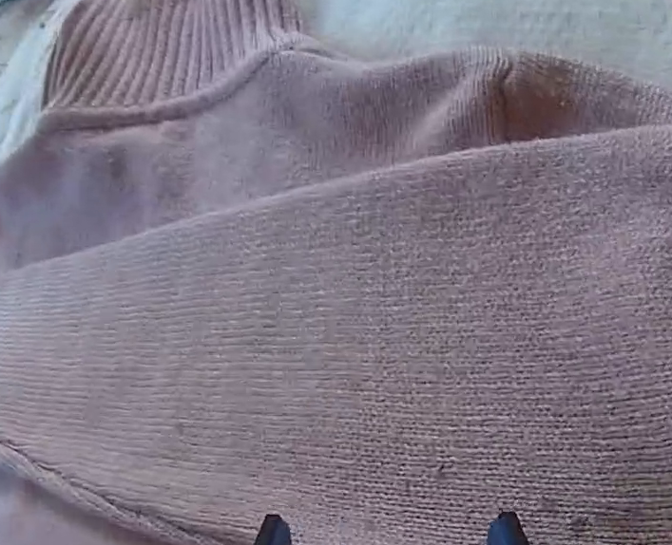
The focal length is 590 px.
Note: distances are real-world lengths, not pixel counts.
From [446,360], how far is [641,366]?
0.057 m

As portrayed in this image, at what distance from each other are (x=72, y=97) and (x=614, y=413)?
28.5 centimetres

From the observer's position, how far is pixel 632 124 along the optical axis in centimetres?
16.8

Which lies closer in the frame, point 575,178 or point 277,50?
point 575,178

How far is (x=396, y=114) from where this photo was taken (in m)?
0.204

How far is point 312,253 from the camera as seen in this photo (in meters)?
0.203

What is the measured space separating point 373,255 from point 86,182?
0.170m

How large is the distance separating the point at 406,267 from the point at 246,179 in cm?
8.9

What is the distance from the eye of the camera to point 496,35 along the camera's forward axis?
0.204m

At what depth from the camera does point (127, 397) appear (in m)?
0.216

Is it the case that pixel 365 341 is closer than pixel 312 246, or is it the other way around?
pixel 365 341

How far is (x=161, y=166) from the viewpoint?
10.34 inches

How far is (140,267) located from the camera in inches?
9.62

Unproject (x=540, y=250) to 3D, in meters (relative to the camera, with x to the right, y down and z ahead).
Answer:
(0.058, -0.008, 0.161)

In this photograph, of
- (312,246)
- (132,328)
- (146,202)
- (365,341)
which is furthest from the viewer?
(146,202)

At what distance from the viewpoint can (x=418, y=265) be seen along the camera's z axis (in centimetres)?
18.2

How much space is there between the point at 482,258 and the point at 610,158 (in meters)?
0.049

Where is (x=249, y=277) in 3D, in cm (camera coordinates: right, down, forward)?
(-3.1, 0.1, 21.1)

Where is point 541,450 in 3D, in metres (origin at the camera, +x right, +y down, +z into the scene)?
(0.055, 0.047, 0.143)

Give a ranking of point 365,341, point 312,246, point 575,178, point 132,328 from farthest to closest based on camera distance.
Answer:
point 132,328 > point 312,246 > point 365,341 > point 575,178

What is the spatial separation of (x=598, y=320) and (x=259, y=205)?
0.131 m

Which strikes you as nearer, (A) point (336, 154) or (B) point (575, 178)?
(B) point (575, 178)

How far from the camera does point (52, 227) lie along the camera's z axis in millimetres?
295
